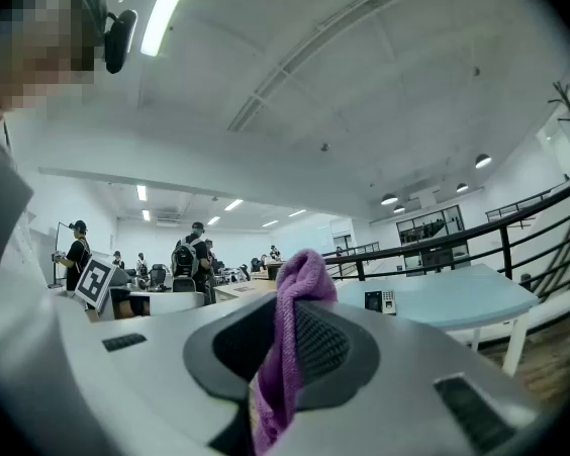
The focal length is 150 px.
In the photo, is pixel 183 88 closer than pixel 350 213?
Yes

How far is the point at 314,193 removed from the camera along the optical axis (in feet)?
11.64

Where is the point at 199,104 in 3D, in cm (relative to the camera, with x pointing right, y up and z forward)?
(-133.4, 188.5, 173.8)

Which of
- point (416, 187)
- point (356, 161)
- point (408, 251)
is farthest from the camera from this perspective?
point (416, 187)

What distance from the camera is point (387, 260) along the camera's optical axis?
5.87 metres

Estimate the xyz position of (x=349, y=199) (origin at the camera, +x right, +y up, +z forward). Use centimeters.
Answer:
(208.5, 89.8, 466.7)

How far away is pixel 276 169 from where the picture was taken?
288.0 cm

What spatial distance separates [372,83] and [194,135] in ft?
9.92

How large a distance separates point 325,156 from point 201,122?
282.5 centimetres

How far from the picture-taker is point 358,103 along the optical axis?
206.5 cm

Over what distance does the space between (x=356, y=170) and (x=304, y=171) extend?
69.64 inches

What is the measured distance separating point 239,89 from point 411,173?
18.456ft

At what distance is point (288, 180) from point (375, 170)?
9.616ft

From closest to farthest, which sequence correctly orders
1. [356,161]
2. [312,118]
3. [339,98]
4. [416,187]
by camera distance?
[339,98] → [312,118] → [356,161] → [416,187]

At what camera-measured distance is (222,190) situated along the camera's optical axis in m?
2.15

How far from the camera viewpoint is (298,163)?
328.9 cm

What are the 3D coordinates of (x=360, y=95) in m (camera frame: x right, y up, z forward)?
(1.309, 2.245, 1.905)

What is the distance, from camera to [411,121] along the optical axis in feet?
7.52

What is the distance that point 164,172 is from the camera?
162.2cm

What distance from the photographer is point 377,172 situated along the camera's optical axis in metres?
4.10

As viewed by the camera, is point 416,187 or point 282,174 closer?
point 282,174

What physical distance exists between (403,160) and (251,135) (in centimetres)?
426.4

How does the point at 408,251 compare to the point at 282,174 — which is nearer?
the point at 408,251
